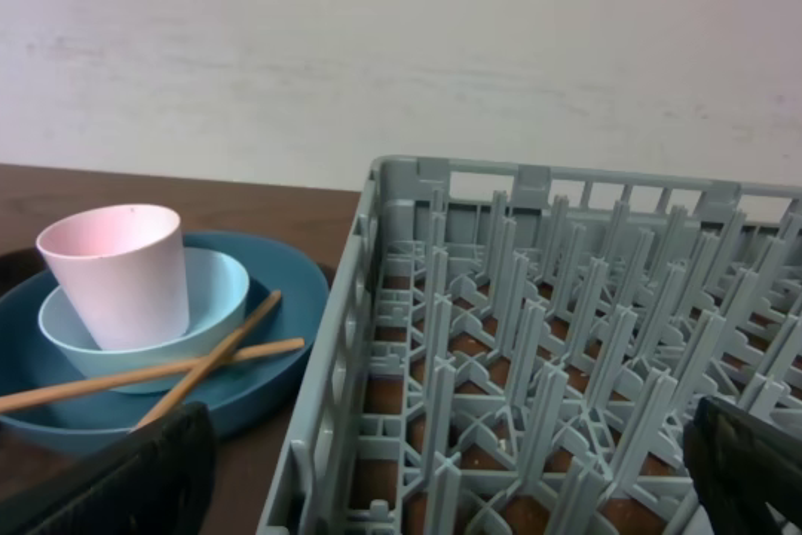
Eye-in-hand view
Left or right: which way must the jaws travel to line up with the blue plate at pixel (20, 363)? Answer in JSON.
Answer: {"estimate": "left"}
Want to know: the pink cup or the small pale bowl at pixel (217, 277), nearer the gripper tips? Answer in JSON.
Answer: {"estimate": "pink cup"}
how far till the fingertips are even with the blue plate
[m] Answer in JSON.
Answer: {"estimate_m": 0.161}
